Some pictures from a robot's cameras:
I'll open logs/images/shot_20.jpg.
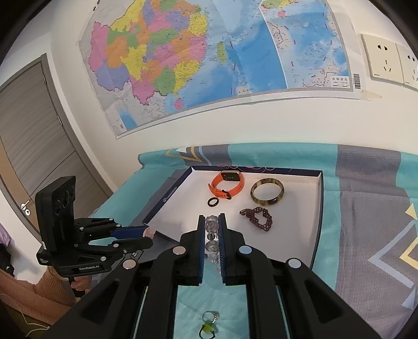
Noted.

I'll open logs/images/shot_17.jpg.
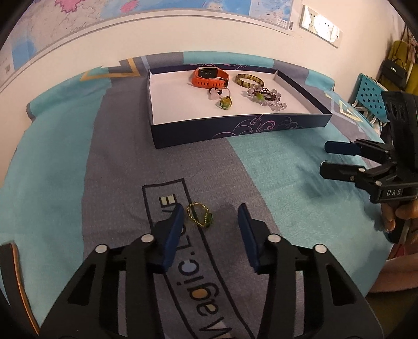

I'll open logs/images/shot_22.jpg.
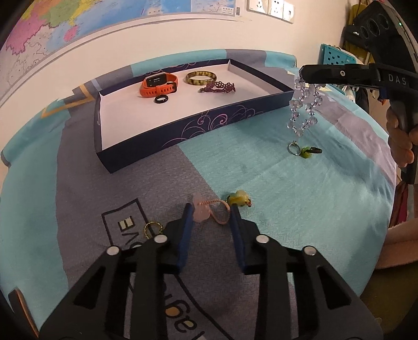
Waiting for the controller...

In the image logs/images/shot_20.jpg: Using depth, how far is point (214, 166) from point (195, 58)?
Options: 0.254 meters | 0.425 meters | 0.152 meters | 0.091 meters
0.254 meters
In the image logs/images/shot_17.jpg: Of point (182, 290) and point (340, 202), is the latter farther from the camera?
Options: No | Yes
Yes
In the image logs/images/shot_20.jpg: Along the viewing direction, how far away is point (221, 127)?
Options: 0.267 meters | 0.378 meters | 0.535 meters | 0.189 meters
0.378 meters
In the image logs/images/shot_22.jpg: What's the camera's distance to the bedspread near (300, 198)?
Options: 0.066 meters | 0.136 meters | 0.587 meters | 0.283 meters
0.136 meters
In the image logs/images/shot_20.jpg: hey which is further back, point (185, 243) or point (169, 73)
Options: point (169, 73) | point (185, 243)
point (169, 73)
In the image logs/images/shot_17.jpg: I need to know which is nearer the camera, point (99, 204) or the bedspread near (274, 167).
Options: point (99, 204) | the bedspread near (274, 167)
point (99, 204)
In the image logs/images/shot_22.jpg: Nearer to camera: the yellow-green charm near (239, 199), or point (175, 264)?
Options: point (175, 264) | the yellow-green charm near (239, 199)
point (175, 264)
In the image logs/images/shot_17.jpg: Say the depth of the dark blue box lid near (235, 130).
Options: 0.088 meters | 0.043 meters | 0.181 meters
0.181 meters
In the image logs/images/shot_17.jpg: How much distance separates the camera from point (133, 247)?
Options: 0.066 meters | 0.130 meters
0.066 meters
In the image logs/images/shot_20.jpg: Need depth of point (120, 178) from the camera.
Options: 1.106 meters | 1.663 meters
1.106 meters
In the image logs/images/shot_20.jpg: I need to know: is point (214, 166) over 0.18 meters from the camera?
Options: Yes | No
Yes
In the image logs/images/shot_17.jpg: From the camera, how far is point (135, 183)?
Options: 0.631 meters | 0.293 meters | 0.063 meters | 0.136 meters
0.136 meters
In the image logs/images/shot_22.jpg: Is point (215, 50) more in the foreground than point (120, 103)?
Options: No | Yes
No
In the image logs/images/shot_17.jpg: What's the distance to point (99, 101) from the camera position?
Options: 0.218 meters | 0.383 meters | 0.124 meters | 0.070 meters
0.218 meters
